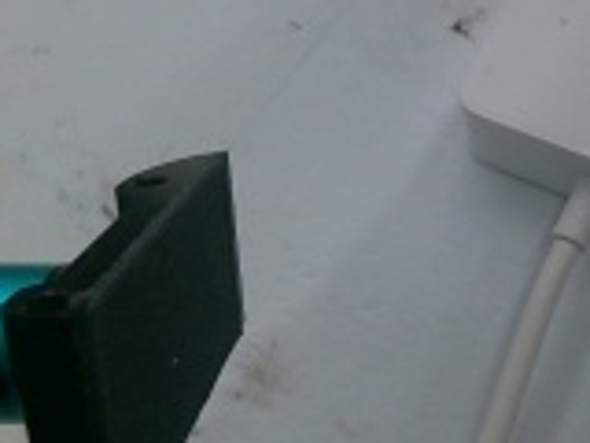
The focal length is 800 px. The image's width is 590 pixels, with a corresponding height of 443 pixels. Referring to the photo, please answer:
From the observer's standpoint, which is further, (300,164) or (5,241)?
(5,241)

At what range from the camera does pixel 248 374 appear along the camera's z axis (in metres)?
0.230

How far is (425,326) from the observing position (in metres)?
0.218

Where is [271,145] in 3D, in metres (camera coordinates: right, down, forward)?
(-0.006, -0.024, 0.259)

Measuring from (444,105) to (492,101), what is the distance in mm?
40

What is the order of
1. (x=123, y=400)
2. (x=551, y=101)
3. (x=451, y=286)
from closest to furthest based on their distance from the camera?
(x=123, y=400)
(x=551, y=101)
(x=451, y=286)

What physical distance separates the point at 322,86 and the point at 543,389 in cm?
12.0

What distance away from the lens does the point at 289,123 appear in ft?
0.853

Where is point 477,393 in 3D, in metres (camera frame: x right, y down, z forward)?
(0.048, 0.045, 0.206)

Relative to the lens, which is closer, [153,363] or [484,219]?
[153,363]

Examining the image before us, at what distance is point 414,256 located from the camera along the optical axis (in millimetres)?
228

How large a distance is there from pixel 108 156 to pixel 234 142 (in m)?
0.043

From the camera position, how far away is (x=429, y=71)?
0.251m

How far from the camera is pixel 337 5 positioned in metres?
0.273

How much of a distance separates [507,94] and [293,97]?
0.267ft

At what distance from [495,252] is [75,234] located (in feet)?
0.436

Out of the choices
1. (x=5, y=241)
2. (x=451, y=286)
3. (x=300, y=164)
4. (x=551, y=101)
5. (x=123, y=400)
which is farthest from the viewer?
(x=5, y=241)

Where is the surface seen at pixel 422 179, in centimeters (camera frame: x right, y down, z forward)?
(3.8, -1.3, 23.7)

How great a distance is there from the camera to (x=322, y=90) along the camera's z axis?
10.28 inches

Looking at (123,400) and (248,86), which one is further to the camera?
(248,86)

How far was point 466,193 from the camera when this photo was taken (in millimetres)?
230

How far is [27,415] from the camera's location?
0.260 ft

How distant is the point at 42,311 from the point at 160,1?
0.241 meters
